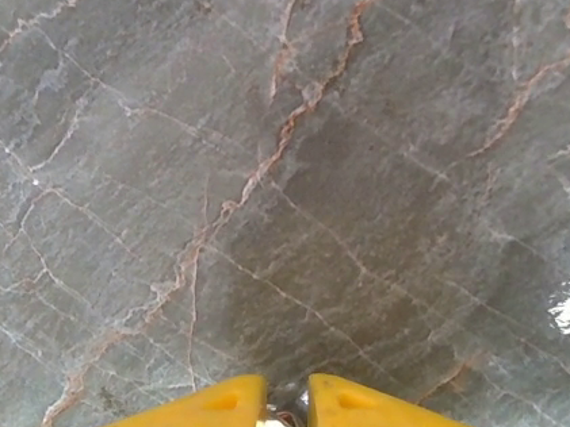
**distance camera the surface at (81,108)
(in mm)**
Approx. 92 millimetres

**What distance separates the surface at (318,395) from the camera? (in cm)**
Approx. 8.1 centimetres

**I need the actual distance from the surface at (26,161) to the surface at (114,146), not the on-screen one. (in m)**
Approx. 0.018 metres

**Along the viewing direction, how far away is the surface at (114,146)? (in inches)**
Approx. 3.7 inches

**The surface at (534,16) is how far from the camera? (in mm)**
Approx. 74 millimetres

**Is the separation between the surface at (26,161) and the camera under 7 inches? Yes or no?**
Yes

